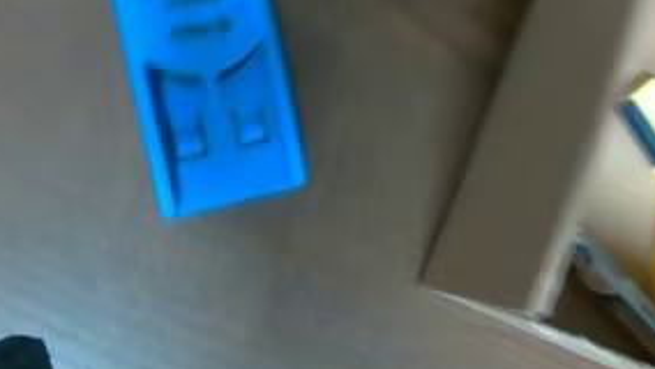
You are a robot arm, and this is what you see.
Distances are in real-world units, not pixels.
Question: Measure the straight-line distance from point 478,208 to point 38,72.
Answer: About 0.164 m

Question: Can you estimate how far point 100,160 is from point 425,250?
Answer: About 0.127 m

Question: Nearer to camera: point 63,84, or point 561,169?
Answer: Point 561,169

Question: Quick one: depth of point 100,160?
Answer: About 0.277 m

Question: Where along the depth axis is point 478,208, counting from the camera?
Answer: About 0.266 m

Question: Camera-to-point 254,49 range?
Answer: About 0.264 m

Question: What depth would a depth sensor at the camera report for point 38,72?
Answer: About 0.274 m

